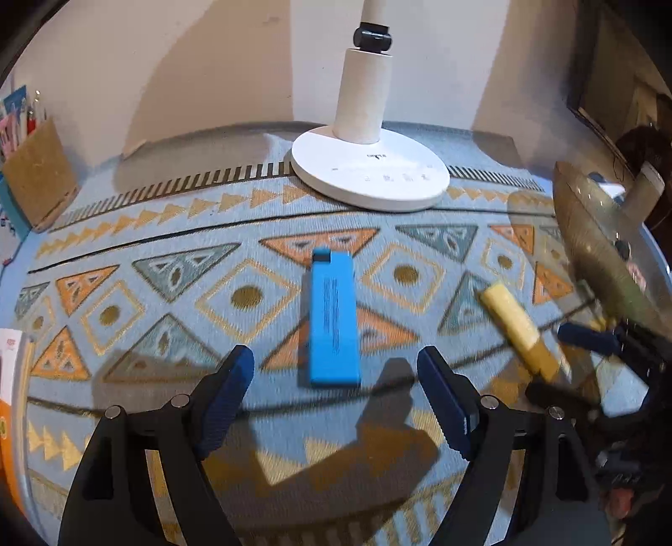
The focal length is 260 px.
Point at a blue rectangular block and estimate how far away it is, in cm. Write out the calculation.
Location: (334, 342)
Edges: (310, 318), (356, 316)
Size in the image = √((356 - 310)² + (318 - 316)²) = 46 px
True size ≈ 2.3 cm
Depth = focal length · true size / size in the image = 260 · 2.3 / 46 = 13.0 cm
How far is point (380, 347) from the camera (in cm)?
13.1
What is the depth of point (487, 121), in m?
0.30
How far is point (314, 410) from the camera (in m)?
0.11
